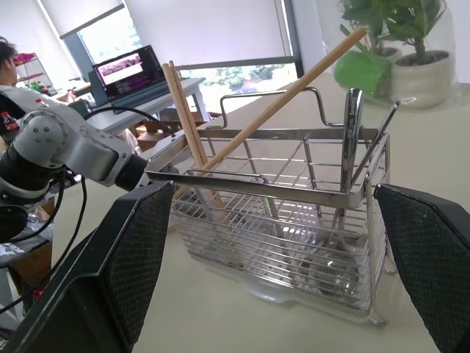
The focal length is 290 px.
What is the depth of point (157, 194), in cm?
8.5
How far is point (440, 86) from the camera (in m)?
0.543
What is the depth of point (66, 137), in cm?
32.7
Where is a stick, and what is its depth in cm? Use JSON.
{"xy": [358, 34], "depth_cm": 18.3}
